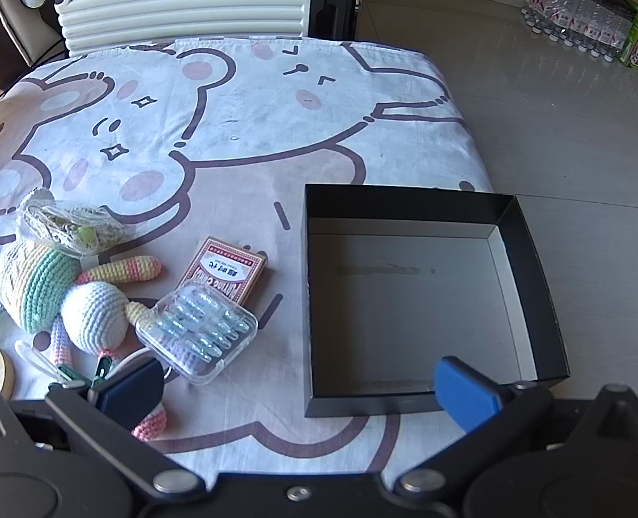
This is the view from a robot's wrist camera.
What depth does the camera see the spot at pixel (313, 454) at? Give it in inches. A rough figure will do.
approximately 12 inches

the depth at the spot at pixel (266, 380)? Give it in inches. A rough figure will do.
approximately 13 inches

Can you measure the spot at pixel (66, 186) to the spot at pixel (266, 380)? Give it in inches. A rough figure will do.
approximately 13 inches

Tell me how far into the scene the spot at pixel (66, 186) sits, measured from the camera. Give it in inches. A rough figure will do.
approximately 16 inches

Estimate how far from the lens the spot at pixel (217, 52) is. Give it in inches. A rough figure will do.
approximately 22 inches

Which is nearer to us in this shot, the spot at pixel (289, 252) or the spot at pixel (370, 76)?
the spot at pixel (289, 252)

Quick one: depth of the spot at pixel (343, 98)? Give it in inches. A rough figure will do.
approximately 20 inches

